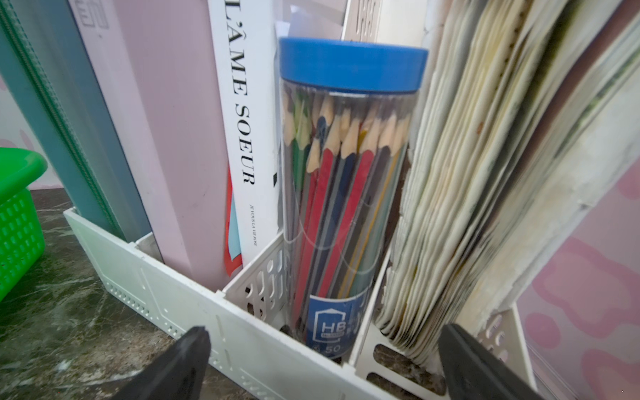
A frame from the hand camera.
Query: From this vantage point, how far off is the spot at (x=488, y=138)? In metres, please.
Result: 0.111 metres.
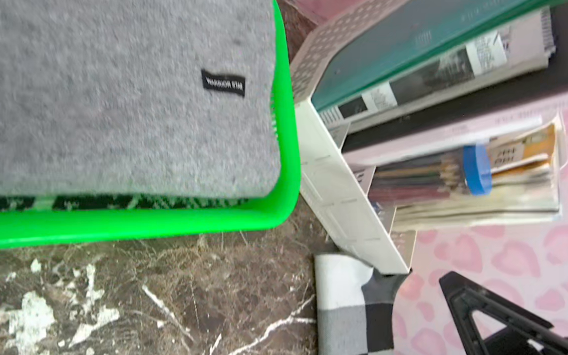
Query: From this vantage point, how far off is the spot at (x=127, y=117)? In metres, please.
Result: 0.217 metres.
